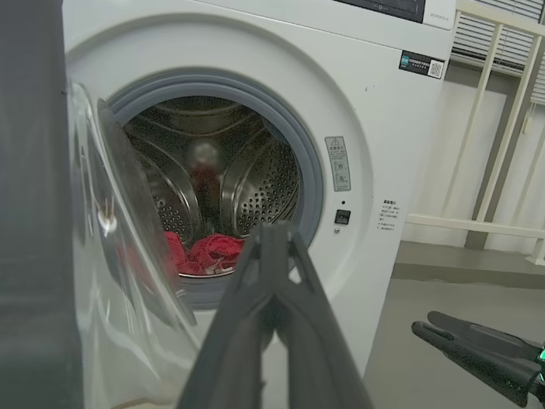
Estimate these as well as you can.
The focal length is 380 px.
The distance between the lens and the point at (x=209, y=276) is 59.0 cm.
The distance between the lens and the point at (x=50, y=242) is 11.2 cm.
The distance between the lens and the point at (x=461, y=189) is 147.5 cm.
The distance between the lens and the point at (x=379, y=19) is 45.8 cm.
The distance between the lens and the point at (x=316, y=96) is 47.3 cm.
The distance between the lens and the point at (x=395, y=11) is 46.3 cm.
